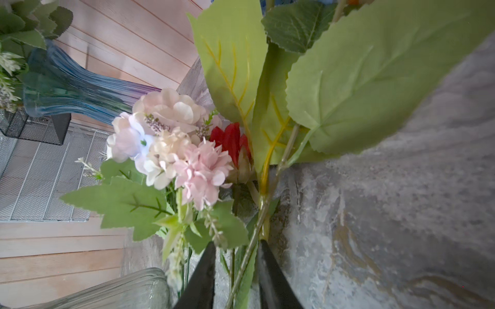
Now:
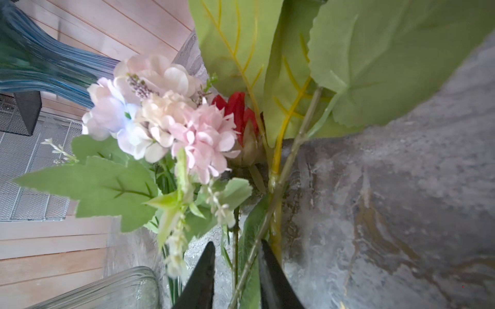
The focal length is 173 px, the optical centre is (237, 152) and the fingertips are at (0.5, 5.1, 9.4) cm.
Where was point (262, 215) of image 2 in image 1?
[253, 229]
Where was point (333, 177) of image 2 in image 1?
[316, 196]
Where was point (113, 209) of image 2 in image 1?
[128, 221]
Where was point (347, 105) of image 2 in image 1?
[323, 137]
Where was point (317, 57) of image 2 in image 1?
[293, 101]
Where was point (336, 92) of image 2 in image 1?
[310, 128]
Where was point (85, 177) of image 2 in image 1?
[109, 194]
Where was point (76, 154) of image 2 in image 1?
[102, 172]
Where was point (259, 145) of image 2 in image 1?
[252, 167]
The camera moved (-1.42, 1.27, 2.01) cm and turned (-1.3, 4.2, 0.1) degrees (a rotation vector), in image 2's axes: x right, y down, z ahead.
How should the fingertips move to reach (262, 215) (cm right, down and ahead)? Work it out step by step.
Match in image 1: (253, 229)
Lens distortion: small
Corrected for the turn = (253, 229) rotated by (1.3, -4.2, -0.1) degrees = (240, 224)
Shift in x = 240 - 262 = -22 px
Pixels from centre = 240 - 237 = 3 px
Depth = (focal length * move right - pixels from centre * move ahead) / shift = (173 * (-1.42) - 3 * 2.01) / (-22) = (-245.66 - 6.03) / (-22) = -251.69 / (-22) = 11.4 cm
Right of the camera: about 1.7 cm
Down from the camera: about 3.9 cm
Offset = (right, down, depth) - fingertips = (1.7, 3.9, 11.4) - (0.5, 5.1, 9.4) = (1.2, -1.2, 2.0) cm
If I closed now, would that point be between the fingertips? no
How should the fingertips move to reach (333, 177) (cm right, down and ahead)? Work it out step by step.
Match in image 1: (316, 196)
Lens distortion: small
Corrected for the turn = (316, 196) rotated by (1.3, -4.2, -0.1) degrees = (301, 190)
Shift in x = 301 - 333 = -32 px
Pixels from centre = 301 - 237 = 64 px
Depth = (focal length * move right - pixels from centre * move ahead) / shift = (173 * (-1.42) - 64 * 2.01) / (-32) = (-245.66 - 128.64) / (-32) = -374.3 / (-32) = 11.7 cm
Right of the camera = (x - centre x) * depth / focal length = (333 - 237) * 11.7 / 173 = 6.5 cm
Down from the camera = (y - centre y) * depth / focal length = (177 - 152) * 11.7 / 173 = 1.7 cm
Offset = (right, down, depth) - fingertips = (6.5, 1.7, 11.7) - (0.5, 5.1, 9.4) = (6.0, -3.4, 2.3) cm
If I closed now, would that point be between the fingertips? no
